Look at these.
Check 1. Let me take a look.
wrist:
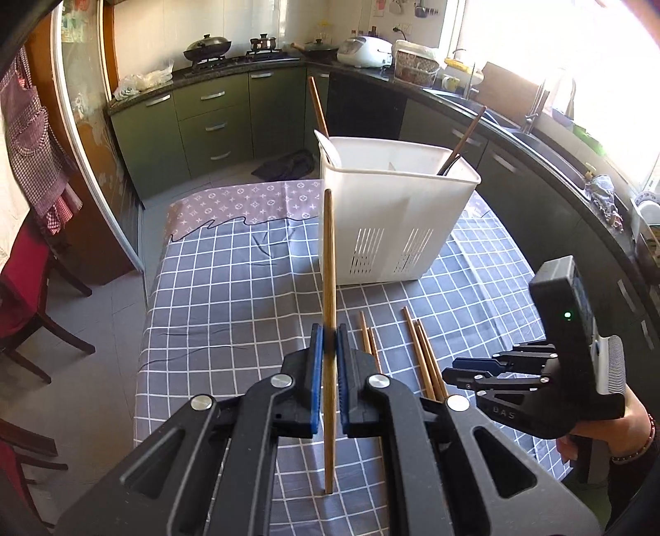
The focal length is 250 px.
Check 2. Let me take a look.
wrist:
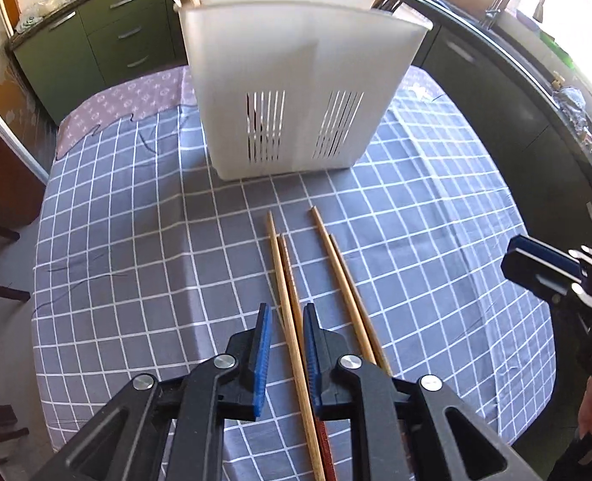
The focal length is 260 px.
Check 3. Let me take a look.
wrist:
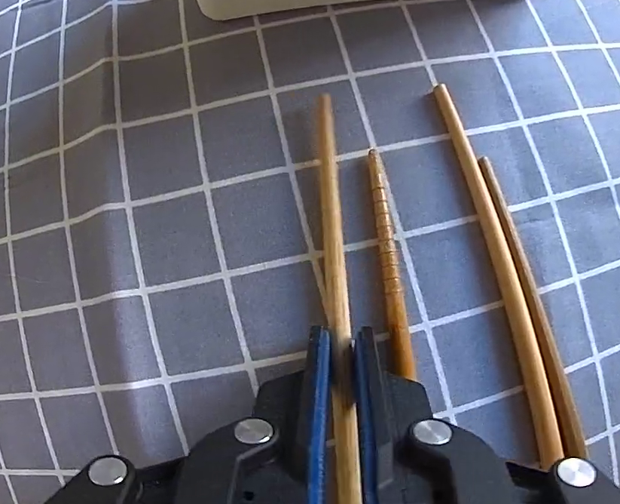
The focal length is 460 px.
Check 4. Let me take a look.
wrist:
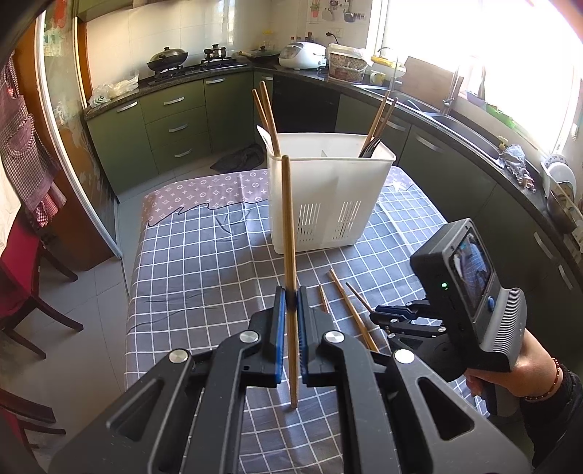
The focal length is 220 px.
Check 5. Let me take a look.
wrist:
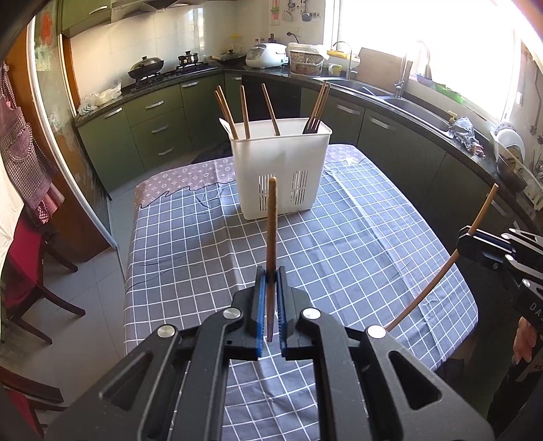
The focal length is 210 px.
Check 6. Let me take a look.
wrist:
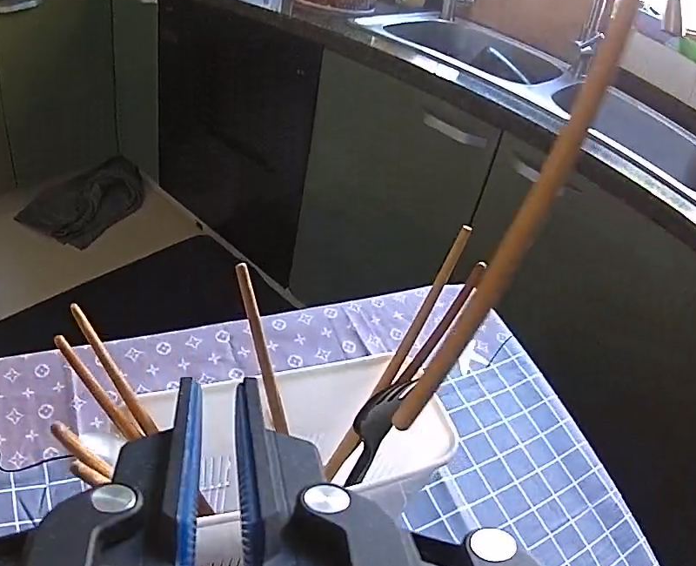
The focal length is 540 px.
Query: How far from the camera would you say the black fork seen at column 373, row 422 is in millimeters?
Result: 256 mm or so.
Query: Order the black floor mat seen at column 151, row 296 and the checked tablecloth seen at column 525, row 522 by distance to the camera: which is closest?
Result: Closer: the checked tablecloth
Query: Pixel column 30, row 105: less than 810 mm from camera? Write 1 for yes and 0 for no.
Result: 0
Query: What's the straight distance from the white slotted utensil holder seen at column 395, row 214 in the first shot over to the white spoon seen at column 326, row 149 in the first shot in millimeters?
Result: roughly 85 mm
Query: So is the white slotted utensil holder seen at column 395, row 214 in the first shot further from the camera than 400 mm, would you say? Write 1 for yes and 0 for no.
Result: 0
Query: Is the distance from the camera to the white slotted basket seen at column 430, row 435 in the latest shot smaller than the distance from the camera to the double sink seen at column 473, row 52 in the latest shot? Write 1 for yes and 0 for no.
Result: 1
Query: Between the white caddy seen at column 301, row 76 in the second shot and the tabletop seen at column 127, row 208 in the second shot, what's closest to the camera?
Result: The white caddy, it seems.
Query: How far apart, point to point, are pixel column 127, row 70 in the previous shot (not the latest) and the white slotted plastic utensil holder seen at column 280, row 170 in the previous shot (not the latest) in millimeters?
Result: Roughly 2074 mm.
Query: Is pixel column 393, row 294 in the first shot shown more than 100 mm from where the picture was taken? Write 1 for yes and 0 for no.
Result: 1
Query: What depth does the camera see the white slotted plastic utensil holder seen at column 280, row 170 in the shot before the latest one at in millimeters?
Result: I'd estimate 301 mm.
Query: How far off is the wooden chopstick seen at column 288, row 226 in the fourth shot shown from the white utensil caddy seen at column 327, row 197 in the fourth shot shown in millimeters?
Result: About 142 mm, straight-line.
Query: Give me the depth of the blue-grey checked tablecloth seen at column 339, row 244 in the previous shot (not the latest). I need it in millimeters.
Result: Maybe 337 mm.
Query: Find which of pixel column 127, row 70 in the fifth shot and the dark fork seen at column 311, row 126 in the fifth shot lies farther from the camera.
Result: The farther one is pixel column 127, row 70 in the fifth shot.
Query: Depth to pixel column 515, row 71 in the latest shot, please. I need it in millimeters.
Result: Around 1010 mm.
